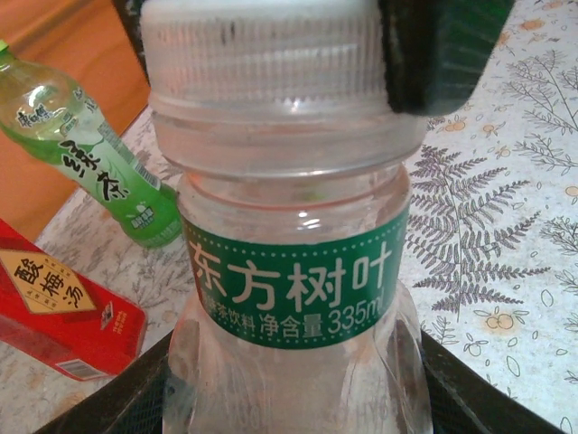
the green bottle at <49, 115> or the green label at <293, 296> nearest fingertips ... The green label
